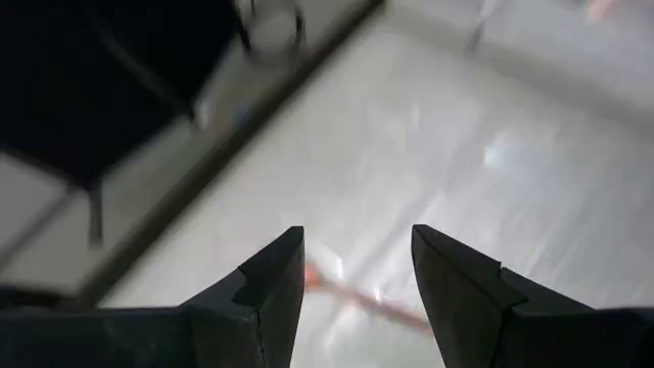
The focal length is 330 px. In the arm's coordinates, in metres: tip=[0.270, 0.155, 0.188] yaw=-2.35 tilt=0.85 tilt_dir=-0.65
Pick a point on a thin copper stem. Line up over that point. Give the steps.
Thin copper stem: at (363, 297)
Where the gripper would land: (376, 316)
Offset right in the picture ≈ -0.010 m
Offset up in the picture ≈ 0.014 m
Picture right, in the arm's axes = (cos(yaw), sin(yaw)) = (cos(-2.35), sin(-2.35)) = (-0.703, -0.711)
Picture up, in the arm's axes = (-sin(yaw), cos(yaw)) = (0.711, -0.703)
Move = offset right × picture right + offset up × picture up = -0.010 × (-0.703, -0.711) + 0.014 × (0.711, -0.703) = (0.017, -0.003) m
Target = tip + move = (0.270, 0.155) + (0.017, -0.003) = (0.287, 0.152) m
Distance to move = √(0.017² + (-0.003)²) = 0.017 m
Lined up before moving (within 0.02 m)? 0.017 < 0.02, so yes
